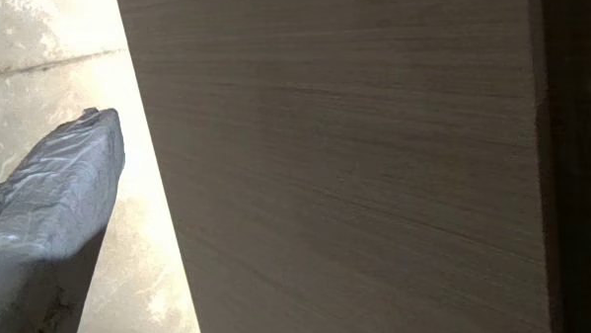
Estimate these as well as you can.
Query: Which is closer: the spot at column 305, row 145, the spot at column 251, row 156?
Result: the spot at column 305, row 145
Query: Find out if the spot at column 399, row 229 is farther than 7 centimetres from the camera
Result: yes
Query: how far away is the spot at column 265, row 139 from the camera in this shot
Result: ~23.1 centimetres
Query: Tell me the distance from the viewpoint to the spot at column 244, row 203.
Result: ~26.7 centimetres
Query: How far is the spot at column 399, row 229 away from the spot at column 265, row 139?
Result: ~7.3 centimetres
Query: Which one is farther, camera-wise: the spot at column 159, row 282 or the spot at column 381, row 54?
Result: the spot at column 159, row 282
Query: How much distance lies between the spot at column 244, row 203 and the spot at column 251, row 156, point to point?
Result: ~2.8 centimetres
